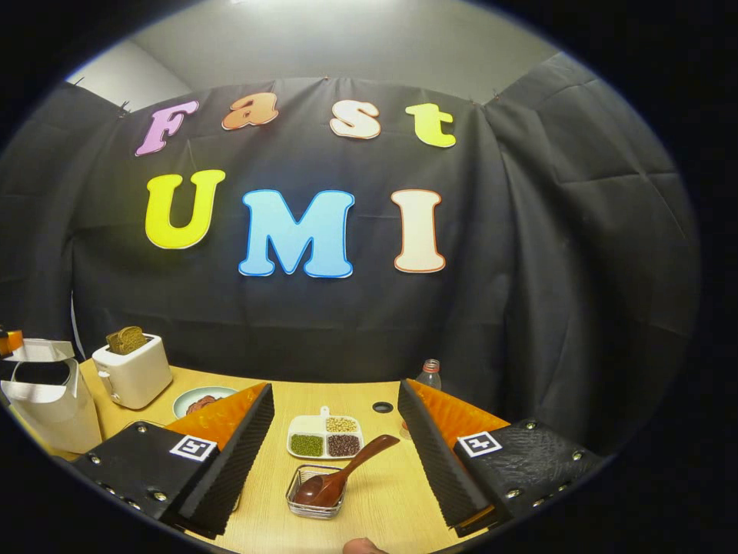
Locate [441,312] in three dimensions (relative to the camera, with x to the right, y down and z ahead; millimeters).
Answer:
(239, 127, 774)

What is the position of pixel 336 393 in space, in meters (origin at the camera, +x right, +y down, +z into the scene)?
(-0.079, 0.362, 0.604)

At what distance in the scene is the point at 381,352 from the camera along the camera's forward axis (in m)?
0.741

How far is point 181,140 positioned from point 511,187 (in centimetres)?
122.9

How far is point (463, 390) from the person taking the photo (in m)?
0.681

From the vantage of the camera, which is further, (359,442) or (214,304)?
(214,304)

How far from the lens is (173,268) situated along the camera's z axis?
1.956ft

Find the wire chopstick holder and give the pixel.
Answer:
(316, 512)

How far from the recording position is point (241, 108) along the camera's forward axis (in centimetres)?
63.5

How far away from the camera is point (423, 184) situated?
777 millimetres

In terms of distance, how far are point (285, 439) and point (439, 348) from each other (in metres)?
0.575

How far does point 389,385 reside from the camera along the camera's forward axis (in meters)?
0.667

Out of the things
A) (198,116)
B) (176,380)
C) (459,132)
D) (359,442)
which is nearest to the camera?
(359,442)

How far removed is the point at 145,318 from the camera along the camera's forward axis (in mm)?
560

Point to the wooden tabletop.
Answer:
(377, 493)

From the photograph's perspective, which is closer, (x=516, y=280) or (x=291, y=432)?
(x=291, y=432)

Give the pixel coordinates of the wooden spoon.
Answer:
(338,479)

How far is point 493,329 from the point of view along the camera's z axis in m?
0.696

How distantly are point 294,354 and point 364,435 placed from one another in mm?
368

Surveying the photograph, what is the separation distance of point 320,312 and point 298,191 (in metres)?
0.420
